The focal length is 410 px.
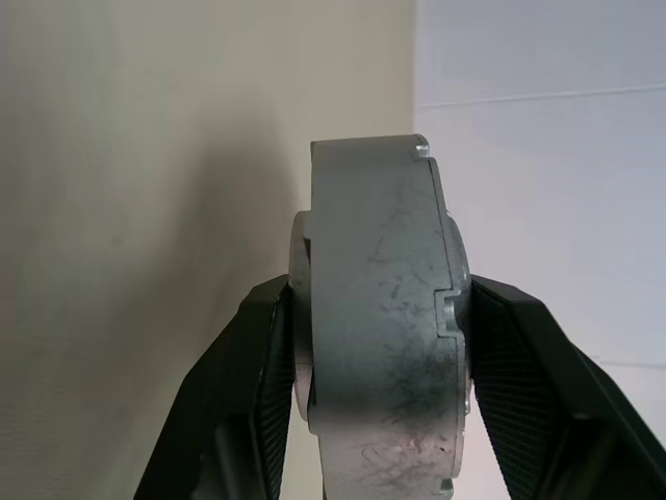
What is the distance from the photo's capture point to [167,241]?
10.2 cm

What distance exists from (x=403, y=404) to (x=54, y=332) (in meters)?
0.068

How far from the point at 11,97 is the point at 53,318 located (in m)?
0.041

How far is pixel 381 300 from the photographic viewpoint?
3.01 inches

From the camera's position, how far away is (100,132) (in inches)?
3.43

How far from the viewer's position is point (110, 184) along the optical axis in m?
0.089

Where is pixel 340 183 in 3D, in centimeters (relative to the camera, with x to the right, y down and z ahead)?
(0.2, -1.5, 8.8)

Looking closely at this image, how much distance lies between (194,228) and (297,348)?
50mm

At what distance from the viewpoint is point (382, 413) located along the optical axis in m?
0.077

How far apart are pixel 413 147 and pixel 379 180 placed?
1.4cm

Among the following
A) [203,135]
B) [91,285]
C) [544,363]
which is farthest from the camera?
[203,135]

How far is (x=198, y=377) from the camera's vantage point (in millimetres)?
66

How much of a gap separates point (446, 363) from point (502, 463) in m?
0.025

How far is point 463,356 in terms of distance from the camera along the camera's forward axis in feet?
0.245

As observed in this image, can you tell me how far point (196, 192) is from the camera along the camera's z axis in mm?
114

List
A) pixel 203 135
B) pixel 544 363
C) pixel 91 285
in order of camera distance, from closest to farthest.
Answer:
pixel 544 363 → pixel 91 285 → pixel 203 135

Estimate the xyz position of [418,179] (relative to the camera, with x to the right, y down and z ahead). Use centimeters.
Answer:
(1.9, -1.6, 8.9)

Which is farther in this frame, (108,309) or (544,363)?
(108,309)

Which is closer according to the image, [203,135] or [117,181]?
[117,181]

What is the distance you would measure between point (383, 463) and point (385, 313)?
1.23 inches

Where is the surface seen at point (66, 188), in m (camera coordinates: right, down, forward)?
(-0.054, -0.013, 0.081)

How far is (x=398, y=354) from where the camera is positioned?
0.075 metres
